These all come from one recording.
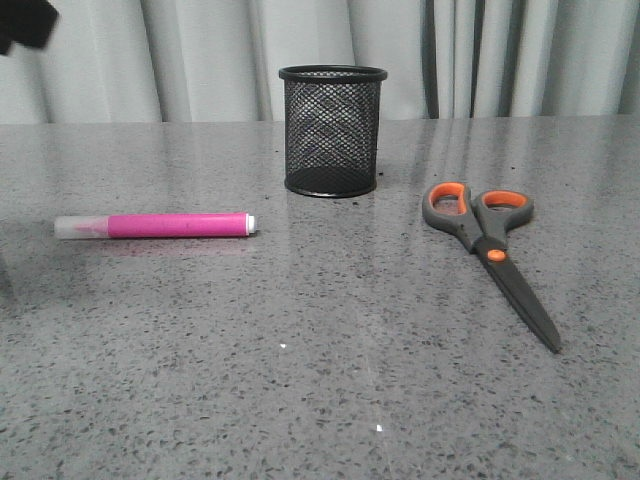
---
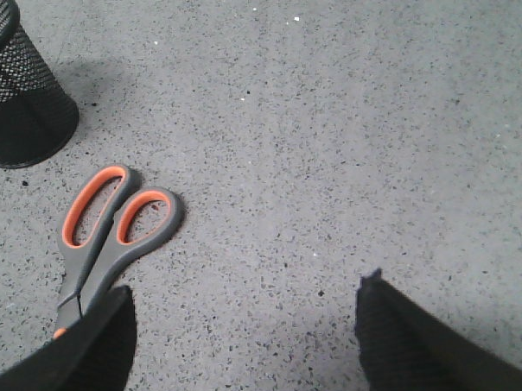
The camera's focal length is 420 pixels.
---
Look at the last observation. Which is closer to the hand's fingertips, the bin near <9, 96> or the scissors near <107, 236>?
the scissors
